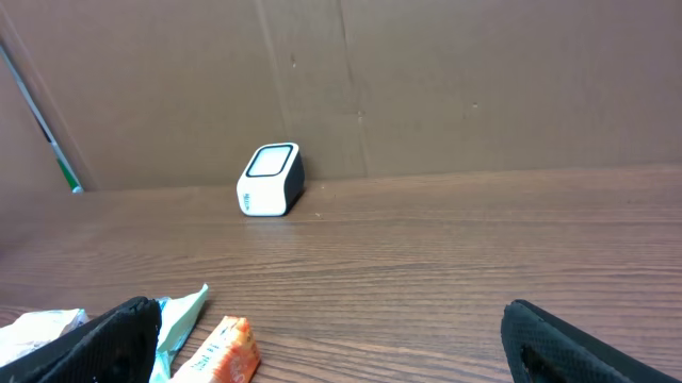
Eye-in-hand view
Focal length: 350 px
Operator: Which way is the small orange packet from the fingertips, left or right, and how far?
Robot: The side-to-side move that centers the gripper on the small orange packet is 3.5 inches left.
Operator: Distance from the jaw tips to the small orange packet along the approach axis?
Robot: The forward distance from the fingertips along the approach axis to the small orange packet is 4.5 inches.
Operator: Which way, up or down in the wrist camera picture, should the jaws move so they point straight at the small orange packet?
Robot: Aiming the end effector at the small orange packet requires, in the camera image, a move down.
